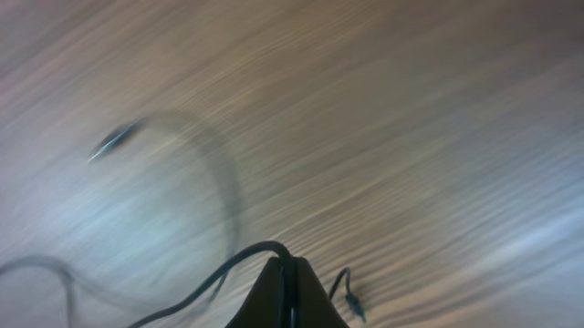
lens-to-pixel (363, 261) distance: 268mm.
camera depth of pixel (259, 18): 272mm.
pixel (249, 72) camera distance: 274mm.
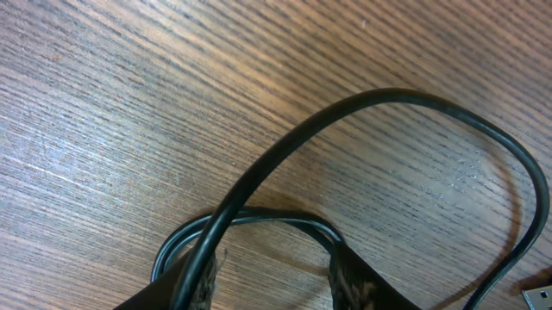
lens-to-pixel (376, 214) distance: 109mm.
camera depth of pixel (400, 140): 98mm.
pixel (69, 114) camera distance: 93mm.
